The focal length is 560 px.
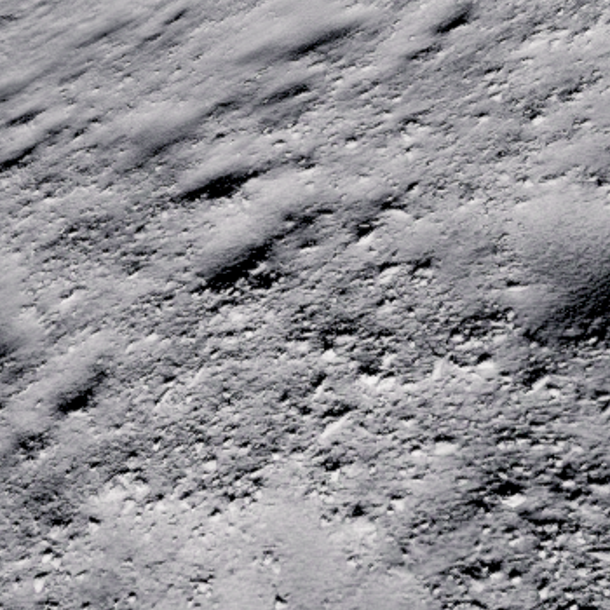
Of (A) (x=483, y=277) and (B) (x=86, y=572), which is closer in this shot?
(B) (x=86, y=572)

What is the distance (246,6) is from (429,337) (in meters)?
5.37

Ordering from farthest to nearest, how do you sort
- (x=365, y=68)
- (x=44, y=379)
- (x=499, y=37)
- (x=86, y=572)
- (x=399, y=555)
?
(x=365, y=68) → (x=499, y=37) → (x=44, y=379) → (x=86, y=572) → (x=399, y=555)

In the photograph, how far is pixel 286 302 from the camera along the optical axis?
3433 millimetres

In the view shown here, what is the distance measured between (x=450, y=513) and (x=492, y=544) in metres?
0.20

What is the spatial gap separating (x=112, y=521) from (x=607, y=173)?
328cm

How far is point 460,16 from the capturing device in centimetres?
487

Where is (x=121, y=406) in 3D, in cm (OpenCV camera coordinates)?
(-113, 64, 331)

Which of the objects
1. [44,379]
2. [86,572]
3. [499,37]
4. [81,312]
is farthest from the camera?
[499,37]

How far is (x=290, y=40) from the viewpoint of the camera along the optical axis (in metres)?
5.78

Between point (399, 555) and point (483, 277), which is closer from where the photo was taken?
point (399, 555)

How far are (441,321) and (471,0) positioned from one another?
3288 millimetres

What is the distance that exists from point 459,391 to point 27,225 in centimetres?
441

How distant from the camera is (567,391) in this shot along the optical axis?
2493 mm

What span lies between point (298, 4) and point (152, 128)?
2.07 meters

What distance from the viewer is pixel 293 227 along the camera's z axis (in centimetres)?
388

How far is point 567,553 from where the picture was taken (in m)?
2.04

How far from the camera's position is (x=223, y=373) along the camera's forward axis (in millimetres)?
3214

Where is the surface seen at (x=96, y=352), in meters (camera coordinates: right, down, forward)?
(-1.43, 0.34, 3.71)

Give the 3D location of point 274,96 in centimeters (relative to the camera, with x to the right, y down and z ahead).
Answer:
(-29, -182, 519)

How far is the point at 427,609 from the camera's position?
6.78 feet

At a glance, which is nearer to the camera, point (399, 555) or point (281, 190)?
point (399, 555)

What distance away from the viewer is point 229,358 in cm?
328
